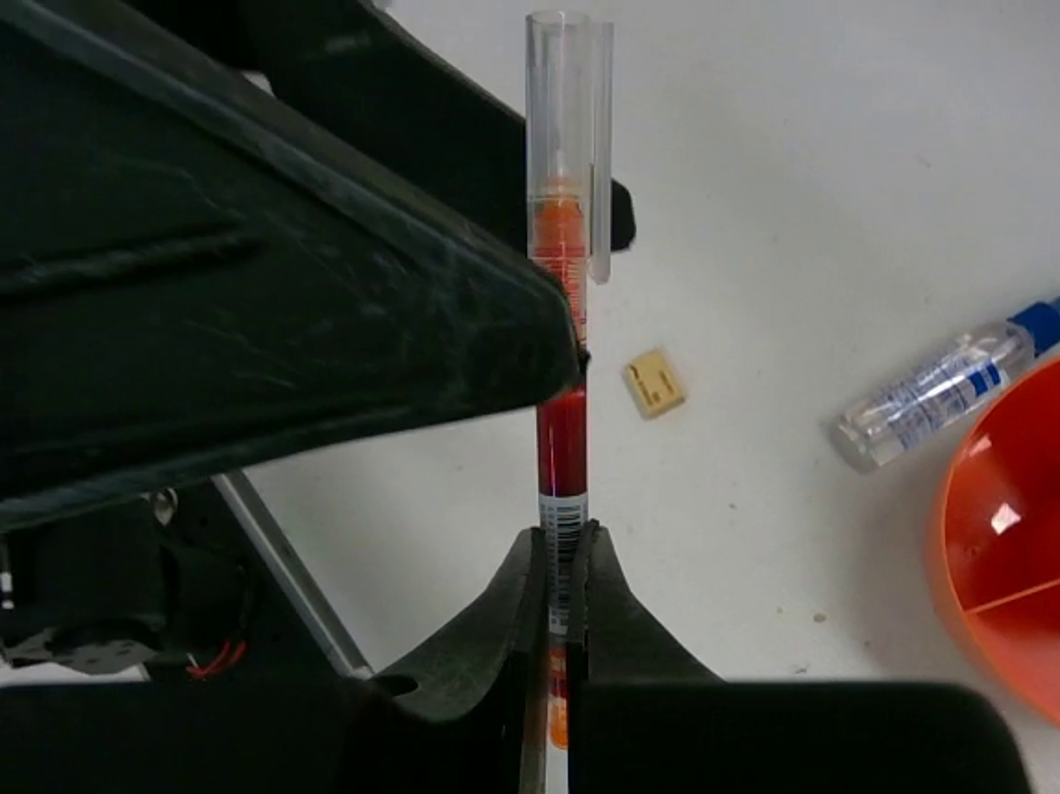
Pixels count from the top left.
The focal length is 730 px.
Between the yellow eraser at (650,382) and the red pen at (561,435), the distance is 26.8 centimeters.
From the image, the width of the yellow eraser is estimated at 2.9 centimeters.
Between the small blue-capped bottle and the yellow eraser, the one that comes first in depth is the small blue-capped bottle.
